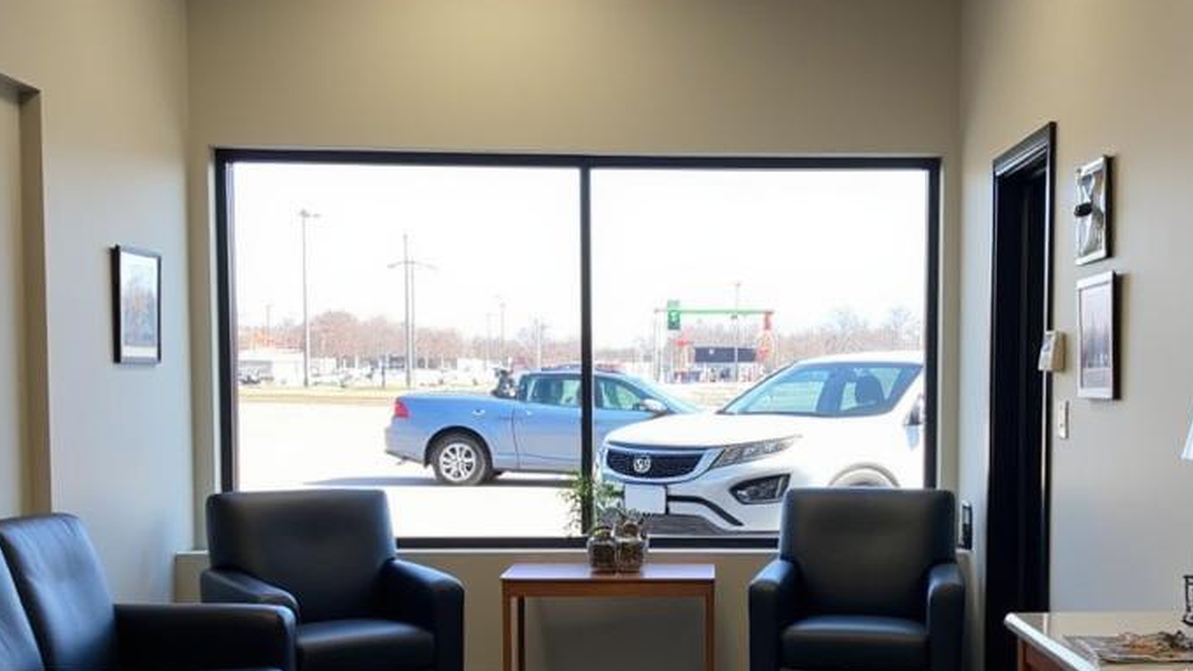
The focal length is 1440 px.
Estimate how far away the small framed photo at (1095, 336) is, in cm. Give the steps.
Opposite edges: (1098, 272), (1096, 402)
Actual size ≈ 34.6 cm
Size in the image = √((1098 − 1096)² + (402 − 272)²) = 130 px
Distance from the camera = focal length × actual size / size in the image = 1440 × 34.6 / 130 = 383.3 cm
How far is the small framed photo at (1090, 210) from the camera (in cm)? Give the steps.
Opposite edges: (1092, 160), (1092, 264)
Actual size ≈ 27.8 cm
Size in the image = 264 − 160 = 104 px
Distance from the camera = focal length × actual size / size in the image = 1440 × 27.8 / 104 = 384.9 cm
